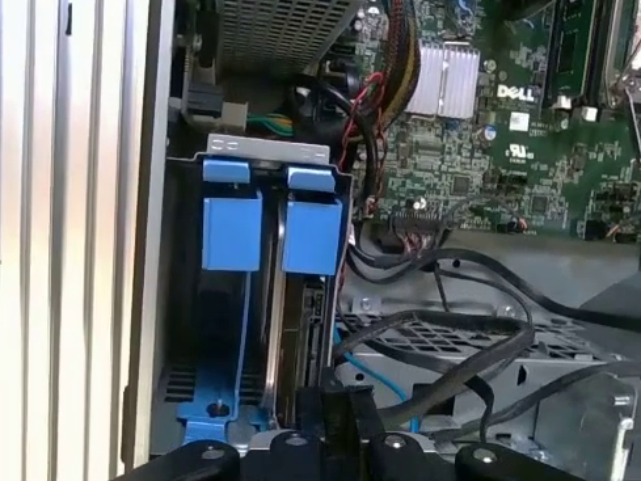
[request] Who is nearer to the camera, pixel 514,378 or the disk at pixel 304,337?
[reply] The disk at pixel 304,337
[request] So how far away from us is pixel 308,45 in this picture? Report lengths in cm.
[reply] 23.9 centimetres
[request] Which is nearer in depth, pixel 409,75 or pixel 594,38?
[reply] Pixel 409,75
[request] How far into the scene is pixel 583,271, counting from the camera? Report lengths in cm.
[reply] 38.9 centimetres
